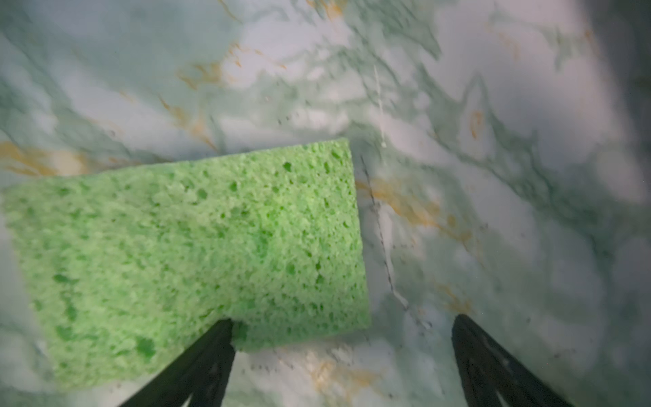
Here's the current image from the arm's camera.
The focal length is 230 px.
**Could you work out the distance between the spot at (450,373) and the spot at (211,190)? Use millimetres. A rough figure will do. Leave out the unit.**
133

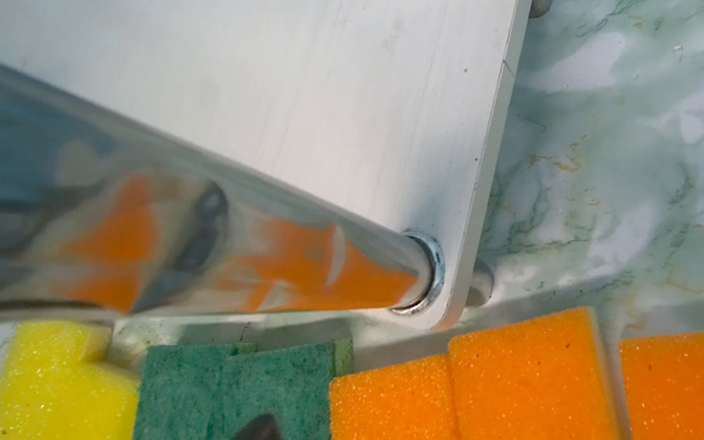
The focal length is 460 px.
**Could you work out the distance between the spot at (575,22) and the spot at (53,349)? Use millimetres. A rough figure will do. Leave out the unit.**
402

